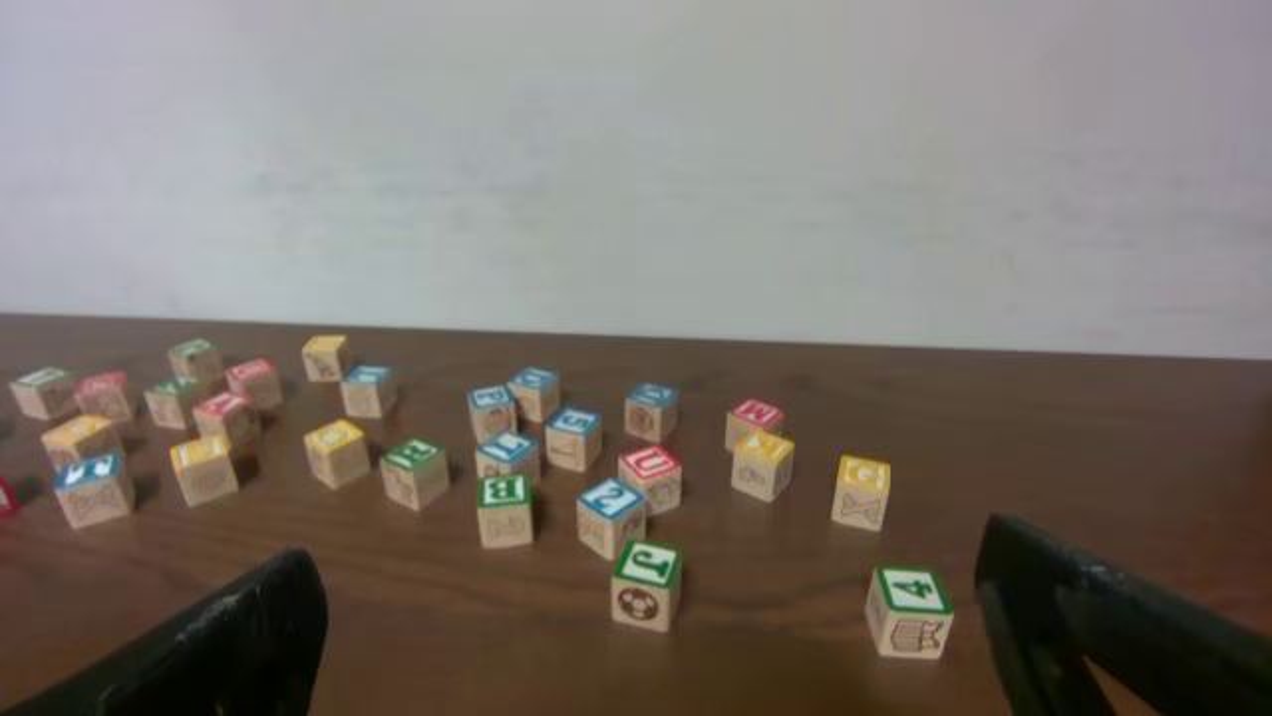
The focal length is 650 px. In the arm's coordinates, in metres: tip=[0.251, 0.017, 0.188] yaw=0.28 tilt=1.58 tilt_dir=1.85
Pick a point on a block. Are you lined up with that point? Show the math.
Block: pixel (907, 599)
Spot straight below the gripper: below the image
Gap right in the image ≈ 0.134 m
Gap up in the image ≈ 0.162 m
Image right, in the arm's axes = (cos(yaw), sin(yaw)) = (cos(0.28), sin(0.28)) = (0.961, 0.276)
Image up, in the arm's axes = (-sin(yaw), cos(yaw)) = (-0.276, 0.961)
Move = gap right × image right + gap up × image up = 0.134 × (0.961, 0.276) + 0.162 × (-0.276, 0.961) = (0.084, 0.193) m
New position = tip + move = (0.251, 0.017) + (0.084, 0.193) = (0.335, 0.210) m
Length of the move = √(0.084² + 0.193²) = 0.210 m
Lined up (within 0.02 m)? 0.210 ≥ 0.02, so no
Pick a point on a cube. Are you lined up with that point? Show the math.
Cube: pixel (611, 504)
Spot straight below the gripper: below the image
Gap right in the image ≈ -0.010 m
Gap up in the image ≈ 0.233 m
Image right, in the arm's axes = (cos(yaw), sin(yaw)) = (cos(0.28), sin(0.28)) = (0.961, 0.276)
Image up, in the arm's axes = (-sin(yaw), cos(yaw)) = (-0.276, 0.961)
Move = gap right × image right + gap up × image up = -0.010 × (0.961, 0.276) + 0.233 × (-0.276, 0.961) = (-0.074, 0.221) m
New position = tip + move = (0.251, 0.017) + (-0.074, 0.221) = (0.177, 0.238) m
Length of the move = √((-0.074)² + 0.221²) = 0.233 m
Lined up (within 0.02 m)? 0.233 ≥ 0.02, so no
